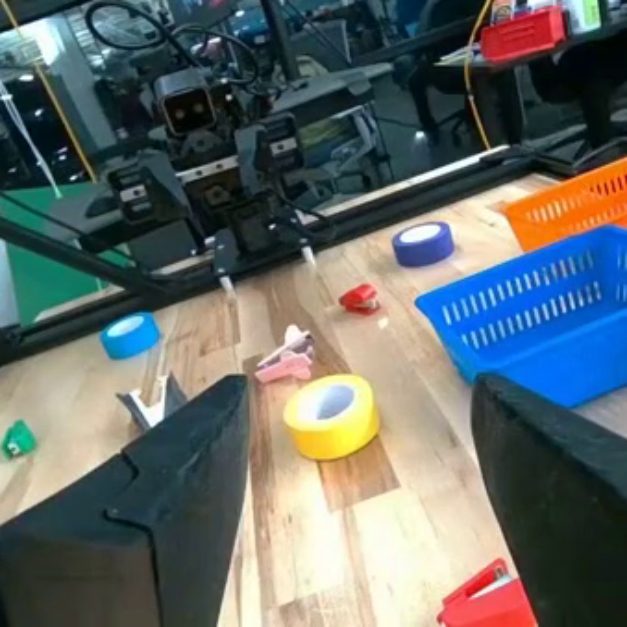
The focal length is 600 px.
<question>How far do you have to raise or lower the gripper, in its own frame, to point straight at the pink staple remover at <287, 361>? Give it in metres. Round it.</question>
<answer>Go 0.16 m down.</answer>
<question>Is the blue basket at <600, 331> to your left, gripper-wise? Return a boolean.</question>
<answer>False</answer>
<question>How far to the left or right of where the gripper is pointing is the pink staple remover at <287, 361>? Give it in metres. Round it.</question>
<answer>About 0.03 m left.</answer>
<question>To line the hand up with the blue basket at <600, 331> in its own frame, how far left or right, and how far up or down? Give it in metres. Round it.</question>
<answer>The gripper should go 0.14 m right and 0.08 m down.</answer>
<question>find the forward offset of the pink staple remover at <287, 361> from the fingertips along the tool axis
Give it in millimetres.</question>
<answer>About 336 mm, forward only.</answer>
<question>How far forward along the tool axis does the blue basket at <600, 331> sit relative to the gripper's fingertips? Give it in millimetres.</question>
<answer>About 198 mm along the axis.</answer>
